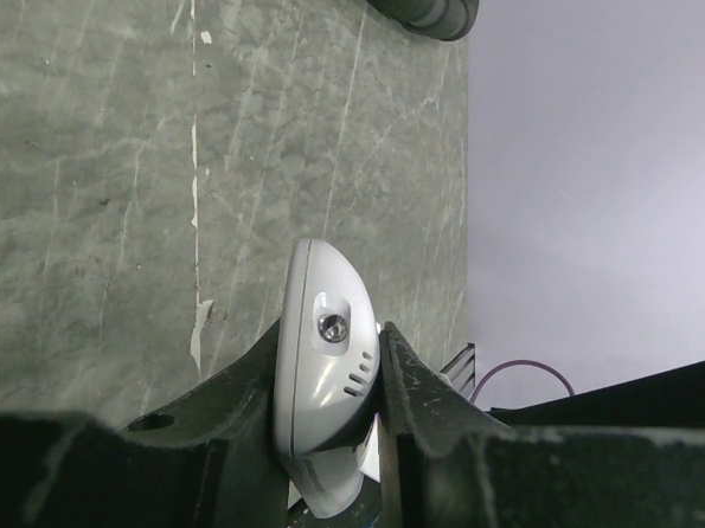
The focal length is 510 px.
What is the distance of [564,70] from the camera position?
2.420ft

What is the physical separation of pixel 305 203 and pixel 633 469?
29.6 centimetres

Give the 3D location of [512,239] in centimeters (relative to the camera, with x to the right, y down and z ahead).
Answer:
(24.5, -3.7, 77.8)

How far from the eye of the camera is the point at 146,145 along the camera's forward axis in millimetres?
204

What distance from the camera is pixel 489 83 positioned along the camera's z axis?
78.2 centimetres

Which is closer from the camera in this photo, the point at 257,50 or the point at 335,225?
the point at 257,50

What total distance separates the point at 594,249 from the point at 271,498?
2.416ft

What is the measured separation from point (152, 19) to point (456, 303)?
57.6cm

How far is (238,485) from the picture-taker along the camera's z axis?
0.226 feet

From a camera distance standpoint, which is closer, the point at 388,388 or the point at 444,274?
the point at 388,388

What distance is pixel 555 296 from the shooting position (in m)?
0.756

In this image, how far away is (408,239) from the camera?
0.511 meters

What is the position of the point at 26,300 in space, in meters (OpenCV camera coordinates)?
(-0.102, 0.011, 0.161)

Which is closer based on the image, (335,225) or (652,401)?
(652,401)

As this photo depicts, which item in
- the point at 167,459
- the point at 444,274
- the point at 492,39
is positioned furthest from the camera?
the point at 492,39

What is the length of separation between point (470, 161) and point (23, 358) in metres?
0.724

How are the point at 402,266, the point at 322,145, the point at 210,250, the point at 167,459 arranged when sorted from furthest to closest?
1. the point at 402,266
2. the point at 322,145
3. the point at 210,250
4. the point at 167,459

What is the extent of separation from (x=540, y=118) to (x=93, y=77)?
698 millimetres

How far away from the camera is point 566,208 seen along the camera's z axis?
0.744 metres

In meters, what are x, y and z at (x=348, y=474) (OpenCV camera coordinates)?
(-0.001, 0.046, 0.111)

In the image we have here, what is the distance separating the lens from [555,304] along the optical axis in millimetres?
757

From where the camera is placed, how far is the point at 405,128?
0.496 meters

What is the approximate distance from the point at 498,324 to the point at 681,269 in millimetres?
263
